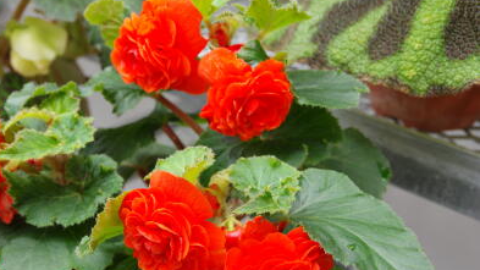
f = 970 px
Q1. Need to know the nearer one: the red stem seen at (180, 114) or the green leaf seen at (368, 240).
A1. green leaf

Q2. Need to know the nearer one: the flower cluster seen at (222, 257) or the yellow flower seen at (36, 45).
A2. flower cluster

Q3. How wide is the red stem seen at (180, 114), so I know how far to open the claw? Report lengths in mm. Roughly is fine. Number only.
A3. 6

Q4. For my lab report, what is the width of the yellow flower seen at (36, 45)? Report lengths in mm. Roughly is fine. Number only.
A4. 49

